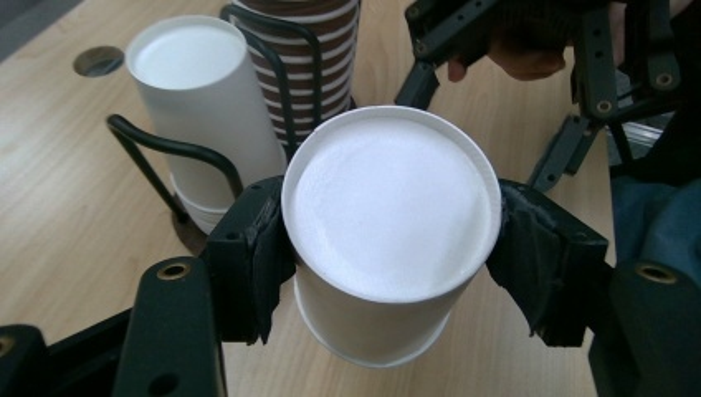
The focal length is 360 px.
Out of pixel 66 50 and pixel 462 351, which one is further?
pixel 66 50

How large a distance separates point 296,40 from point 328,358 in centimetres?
20.4

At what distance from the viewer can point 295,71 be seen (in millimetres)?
243

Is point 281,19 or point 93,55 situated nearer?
point 281,19

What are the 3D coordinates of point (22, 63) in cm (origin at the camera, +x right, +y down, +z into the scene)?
(-33.2, -13.7, 36.1)

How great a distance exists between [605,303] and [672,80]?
0.14 metres

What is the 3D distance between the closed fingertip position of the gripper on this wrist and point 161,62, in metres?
0.13

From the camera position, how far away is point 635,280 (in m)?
0.06

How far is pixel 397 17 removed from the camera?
17.25 inches

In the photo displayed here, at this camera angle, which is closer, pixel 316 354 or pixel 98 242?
pixel 316 354

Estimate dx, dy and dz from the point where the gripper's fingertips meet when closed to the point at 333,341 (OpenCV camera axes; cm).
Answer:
(-1.5, 3.8, 0.0)

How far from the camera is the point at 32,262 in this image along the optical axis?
0.842ft

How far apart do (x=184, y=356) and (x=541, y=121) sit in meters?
0.39

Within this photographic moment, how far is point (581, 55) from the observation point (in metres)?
0.16

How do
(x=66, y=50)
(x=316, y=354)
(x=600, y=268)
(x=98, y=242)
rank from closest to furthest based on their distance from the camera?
(x=600, y=268), (x=316, y=354), (x=98, y=242), (x=66, y=50)

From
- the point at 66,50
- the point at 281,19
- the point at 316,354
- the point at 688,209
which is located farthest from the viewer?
the point at 66,50

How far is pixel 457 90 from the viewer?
1.229 ft

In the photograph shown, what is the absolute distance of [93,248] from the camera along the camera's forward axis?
264 millimetres

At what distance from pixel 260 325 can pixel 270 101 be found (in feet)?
0.72

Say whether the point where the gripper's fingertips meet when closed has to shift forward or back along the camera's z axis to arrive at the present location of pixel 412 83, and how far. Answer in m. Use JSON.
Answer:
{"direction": "forward", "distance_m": 0.072}

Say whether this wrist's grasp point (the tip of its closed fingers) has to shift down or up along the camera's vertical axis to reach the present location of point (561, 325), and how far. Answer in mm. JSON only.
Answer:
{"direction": "down", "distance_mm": 19}

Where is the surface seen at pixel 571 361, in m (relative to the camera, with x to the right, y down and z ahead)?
(0.149, 0.110, 0.241)

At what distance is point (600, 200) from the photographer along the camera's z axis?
311mm

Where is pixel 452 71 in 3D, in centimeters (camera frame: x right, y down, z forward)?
(6.0, -7.4, 21.0)

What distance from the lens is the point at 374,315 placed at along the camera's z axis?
8.3cm

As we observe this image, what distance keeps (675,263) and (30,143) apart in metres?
0.53

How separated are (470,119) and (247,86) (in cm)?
24.5
